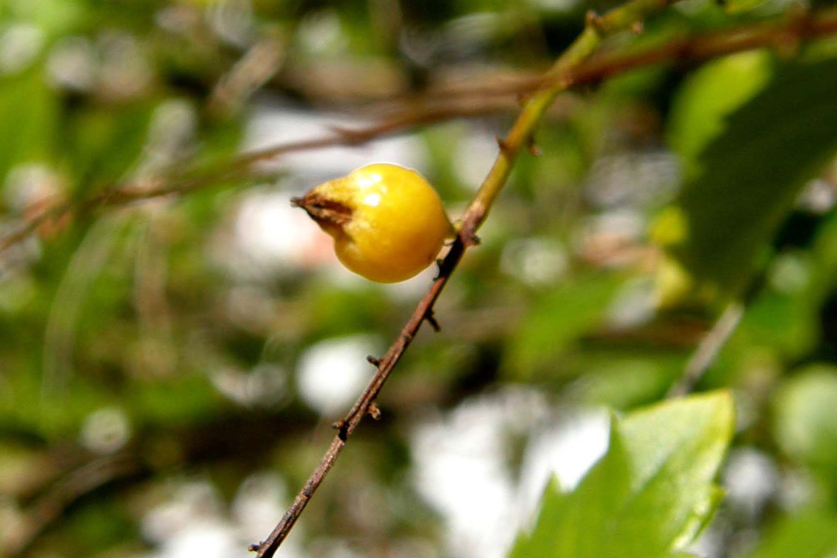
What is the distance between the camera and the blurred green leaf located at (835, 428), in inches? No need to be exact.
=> 7
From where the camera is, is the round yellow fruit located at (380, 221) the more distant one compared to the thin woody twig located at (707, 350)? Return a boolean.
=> False
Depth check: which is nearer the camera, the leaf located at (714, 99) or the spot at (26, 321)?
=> leaf located at (714, 99)
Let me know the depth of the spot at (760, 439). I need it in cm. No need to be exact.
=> 20
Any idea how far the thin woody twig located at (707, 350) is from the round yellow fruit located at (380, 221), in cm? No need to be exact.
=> 5
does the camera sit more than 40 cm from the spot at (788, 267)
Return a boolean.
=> False
